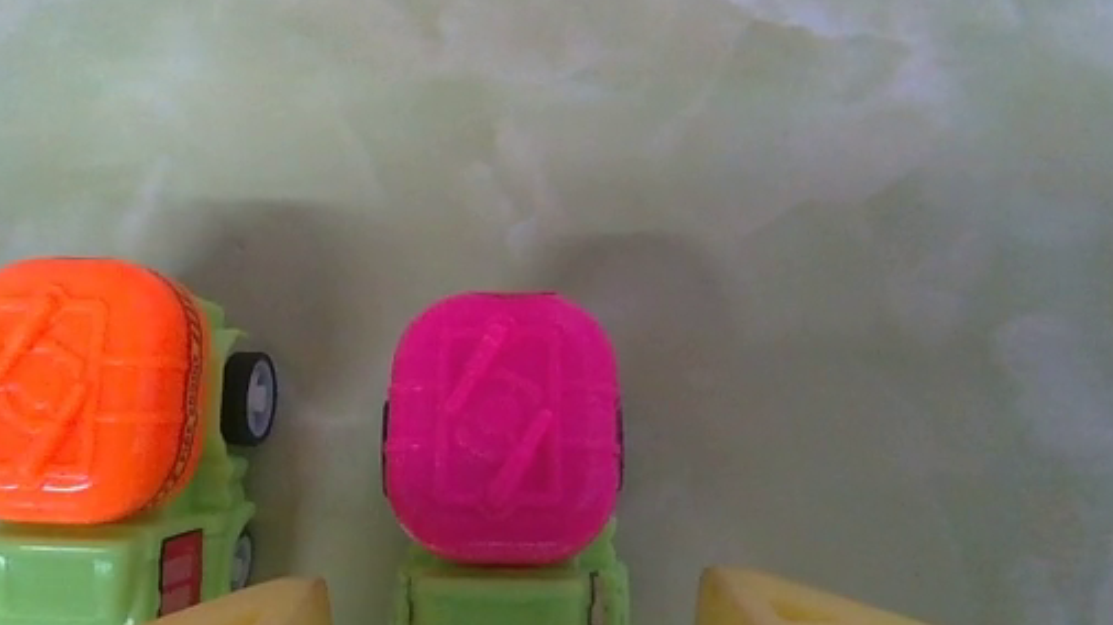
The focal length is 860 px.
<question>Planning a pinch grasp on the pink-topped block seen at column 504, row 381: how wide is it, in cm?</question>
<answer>It measures about 2.5cm.</answer>
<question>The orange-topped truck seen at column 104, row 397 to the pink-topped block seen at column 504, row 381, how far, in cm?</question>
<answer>Estimated: 4.3cm.</answer>
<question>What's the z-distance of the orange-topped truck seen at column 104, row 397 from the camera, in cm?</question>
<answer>Maybe 9.1cm.</answer>
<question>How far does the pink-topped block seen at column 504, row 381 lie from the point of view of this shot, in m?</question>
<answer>Estimated at 0.090m.</answer>
